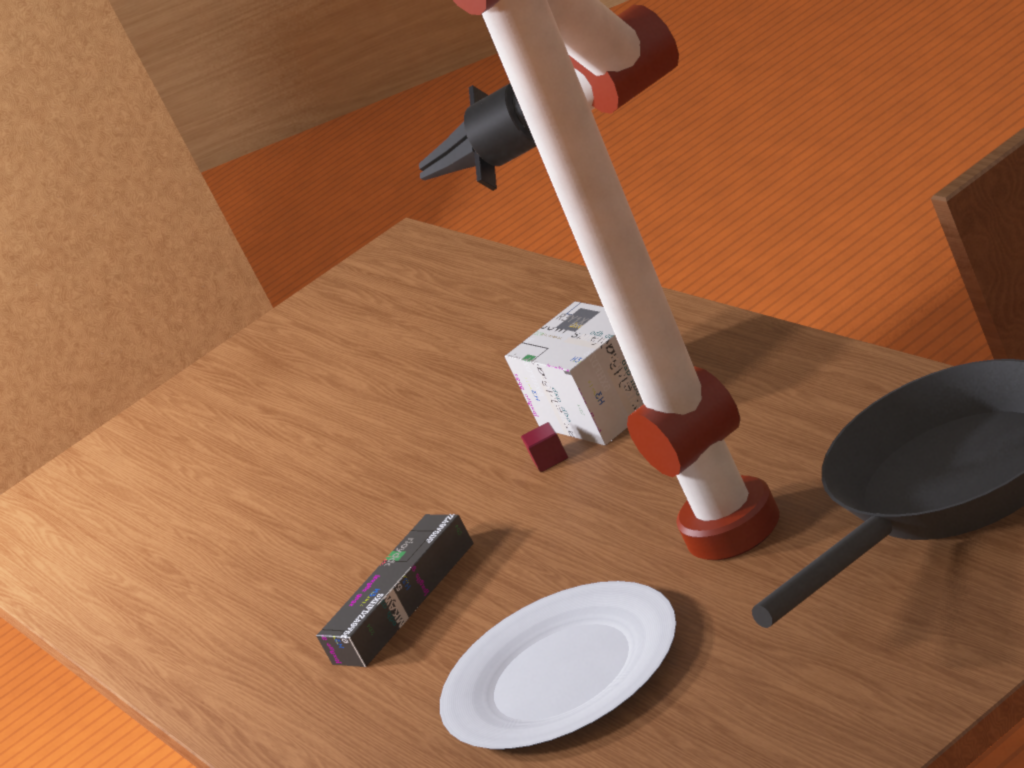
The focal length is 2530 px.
In this photo, of the block at x=544, y=447 and the surface at x=447, y=12, the more distant one is the surface at x=447, y=12.
In this image, the depth of the box at x=577, y=375 is roughly 261 cm.
A string stretched from the box at x=577, y=375 to the block at x=544, y=447 would measure 9 cm.
From the viewpoint of this photo, the surface at x=598, y=331 is 265 cm away.
From where the picture was taken, the plate at x=557, y=664 is about 231 cm away.
